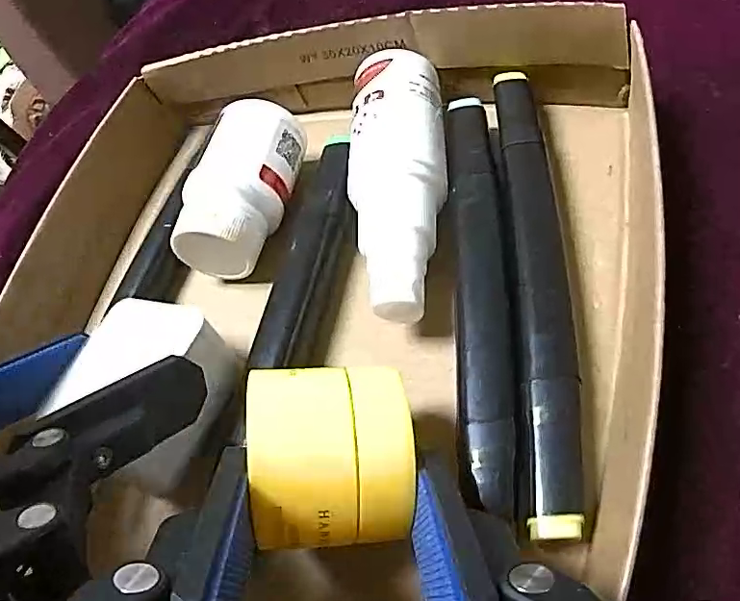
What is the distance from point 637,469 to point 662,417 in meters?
0.043

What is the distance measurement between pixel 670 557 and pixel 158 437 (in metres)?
0.128

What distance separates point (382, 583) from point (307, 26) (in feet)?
0.829

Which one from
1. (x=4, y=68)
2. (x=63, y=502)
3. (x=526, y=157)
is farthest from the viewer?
(x=4, y=68)

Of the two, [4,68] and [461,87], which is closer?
[461,87]

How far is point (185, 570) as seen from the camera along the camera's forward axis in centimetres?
7.8

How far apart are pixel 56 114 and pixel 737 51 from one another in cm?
35.0

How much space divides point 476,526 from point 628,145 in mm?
136

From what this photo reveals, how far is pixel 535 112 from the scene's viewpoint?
17.7 cm

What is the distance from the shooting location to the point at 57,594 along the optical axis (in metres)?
0.079

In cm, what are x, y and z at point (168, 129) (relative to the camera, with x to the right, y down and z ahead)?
(-9.1, -7.9, 25.3)

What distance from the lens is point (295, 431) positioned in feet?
0.373

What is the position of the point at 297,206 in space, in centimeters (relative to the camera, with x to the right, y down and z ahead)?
(-2.4, -3.2, 20.0)

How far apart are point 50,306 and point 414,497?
16.6 centimetres

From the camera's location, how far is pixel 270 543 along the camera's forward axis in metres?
0.111

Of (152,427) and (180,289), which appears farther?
(180,289)

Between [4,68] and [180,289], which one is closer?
[180,289]

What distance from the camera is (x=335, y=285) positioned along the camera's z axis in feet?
0.595

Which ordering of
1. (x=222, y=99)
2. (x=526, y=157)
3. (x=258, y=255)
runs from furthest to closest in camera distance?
(x=222, y=99)
(x=258, y=255)
(x=526, y=157)

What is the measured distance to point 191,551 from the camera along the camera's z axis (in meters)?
0.084

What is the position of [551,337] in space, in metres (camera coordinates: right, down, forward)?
(0.044, 0.009, 0.138)

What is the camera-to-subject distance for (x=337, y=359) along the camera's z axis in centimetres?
16.9

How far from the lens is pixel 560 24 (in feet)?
0.545
